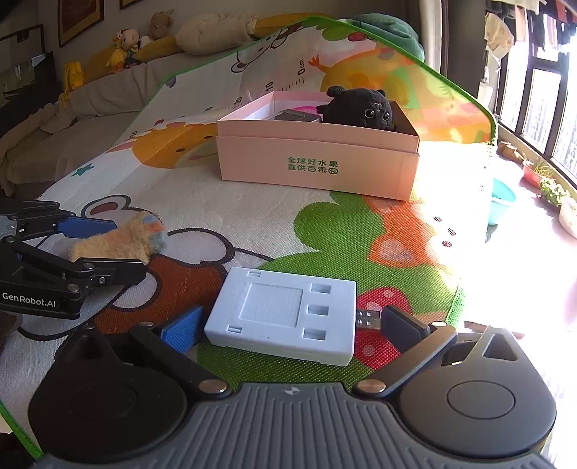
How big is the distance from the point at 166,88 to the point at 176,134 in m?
0.553

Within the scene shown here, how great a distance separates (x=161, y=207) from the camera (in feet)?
0.841

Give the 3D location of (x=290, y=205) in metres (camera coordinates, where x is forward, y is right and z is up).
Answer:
(0.249, -0.001, 0.036)

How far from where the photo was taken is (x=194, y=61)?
1051mm

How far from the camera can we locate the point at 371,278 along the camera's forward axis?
18.0 cm

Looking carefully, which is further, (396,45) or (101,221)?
(396,45)

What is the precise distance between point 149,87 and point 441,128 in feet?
4.936

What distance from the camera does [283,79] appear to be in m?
0.583

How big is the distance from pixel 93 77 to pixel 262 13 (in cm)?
131.9

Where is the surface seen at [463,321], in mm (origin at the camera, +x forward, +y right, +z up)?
(146, 114, -51)

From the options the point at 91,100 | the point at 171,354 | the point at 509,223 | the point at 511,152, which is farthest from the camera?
the point at 511,152

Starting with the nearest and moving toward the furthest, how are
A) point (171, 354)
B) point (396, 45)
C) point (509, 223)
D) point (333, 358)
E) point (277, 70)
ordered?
point (171, 354) → point (333, 358) → point (396, 45) → point (277, 70) → point (509, 223)

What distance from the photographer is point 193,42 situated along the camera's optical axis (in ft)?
3.102

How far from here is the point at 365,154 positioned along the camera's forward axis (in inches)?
9.16

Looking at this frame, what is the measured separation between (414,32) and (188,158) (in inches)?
30.15

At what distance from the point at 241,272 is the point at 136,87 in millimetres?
1664

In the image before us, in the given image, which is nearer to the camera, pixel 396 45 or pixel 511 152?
pixel 396 45

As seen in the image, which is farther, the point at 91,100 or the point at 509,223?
the point at 91,100

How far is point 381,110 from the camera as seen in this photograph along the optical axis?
252 millimetres

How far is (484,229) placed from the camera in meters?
0.214

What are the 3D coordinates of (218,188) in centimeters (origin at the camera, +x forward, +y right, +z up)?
(27.9, -7.8, 6.0)

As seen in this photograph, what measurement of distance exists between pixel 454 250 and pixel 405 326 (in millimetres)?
133

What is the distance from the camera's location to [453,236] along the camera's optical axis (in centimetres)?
21.1
